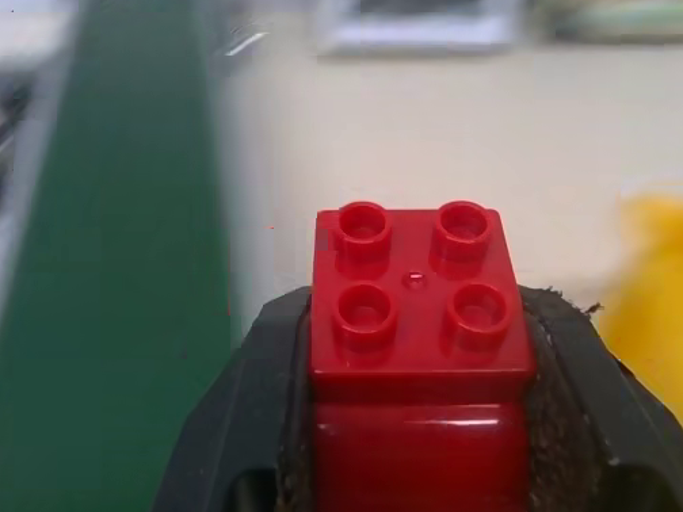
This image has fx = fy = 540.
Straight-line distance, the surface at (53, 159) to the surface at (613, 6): 20 inches.
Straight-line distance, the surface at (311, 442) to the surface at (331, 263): 1 inch.
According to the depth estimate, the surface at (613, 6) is 19 inches from the camera.
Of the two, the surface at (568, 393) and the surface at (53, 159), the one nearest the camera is the surface at (568, 393).
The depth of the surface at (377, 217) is 3 inches.
